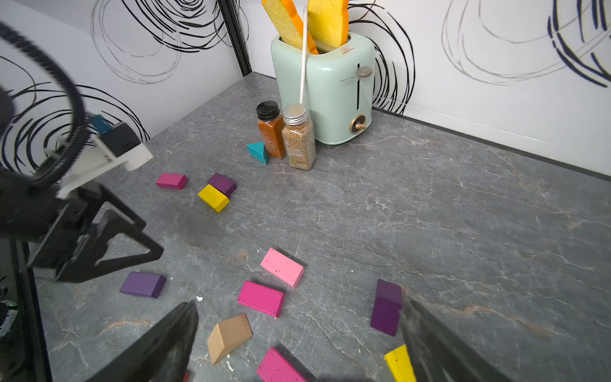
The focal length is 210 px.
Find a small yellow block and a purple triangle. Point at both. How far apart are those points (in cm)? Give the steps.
Small yellow block: pixel (397, 362), depth ~ 23.0 cm
Purple triangle: pixel (386, 305), depth ~ 25.5 cm
Gap in the image plane ~ 4.5 cm
Depth gap = 25.5 - 23.0 = 2.5 cm
Straight-line distance = sqrt(gap in the image plane**2 + depth gap**2) = sqrt(4.5**2 + 2.5**2) = 5.1 cm
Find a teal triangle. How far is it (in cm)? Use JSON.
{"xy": [258, 152], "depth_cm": 45.3}
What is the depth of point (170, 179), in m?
0.467
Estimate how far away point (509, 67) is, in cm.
36.2
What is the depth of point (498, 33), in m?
0.347
